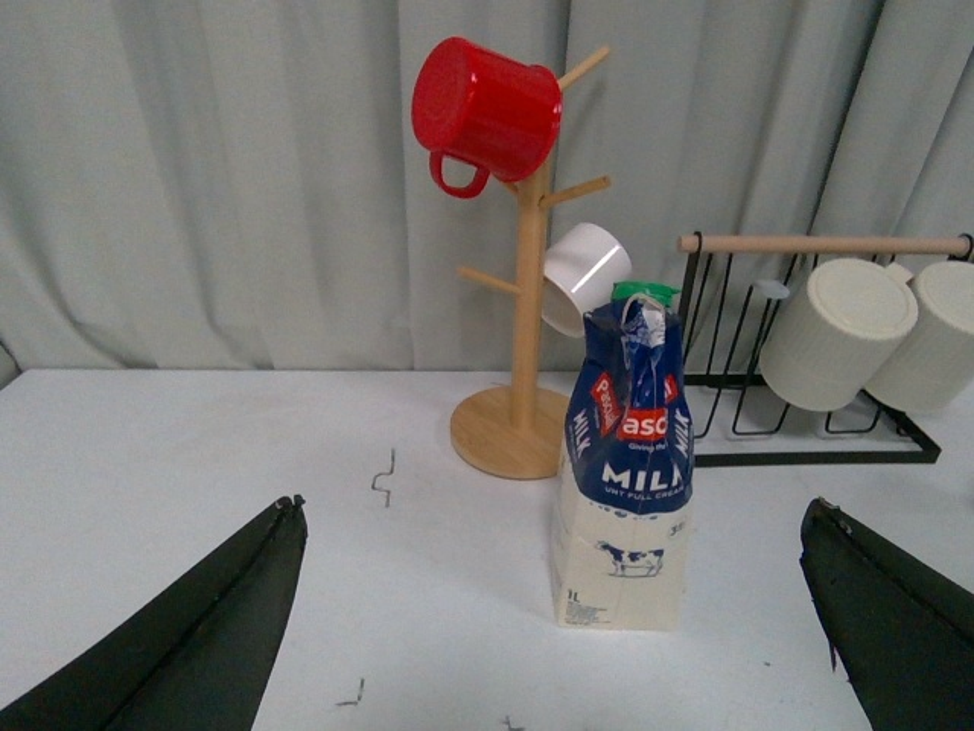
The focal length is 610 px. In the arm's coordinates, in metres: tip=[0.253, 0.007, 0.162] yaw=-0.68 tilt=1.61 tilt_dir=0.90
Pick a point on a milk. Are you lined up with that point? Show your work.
Milk: at (626, 488)
Going straight down, the gripper lands: below the image
Offset right in the image ~ 0.063 m
Offset up in the image ~ 0.156 m
Image right, in the arm's axes = (cos(yaw), sin(yaw)) = (cos(-0.68), sin(-0.68)) = (0.778, -0.629)
Image up, in the arm's axes = (-sin(yaw), cos(yaw)) = (0.629, 0.778)
Move = offset right * image right + offset up * image up = 0.063 * (0.778, -0.629) + 0.156 * (0.629, 0.778) = (0.147, 0.082) m
New position = tip + move = (0.253, 0.007) + (0.147, 0.082) = (0.400, 0.089) m
Length of the move = sqrt(0.147**2 + 0.082**2) = 0.168 m
Lined up (within 0.02 m)? 0.168 >= 0.02, so no
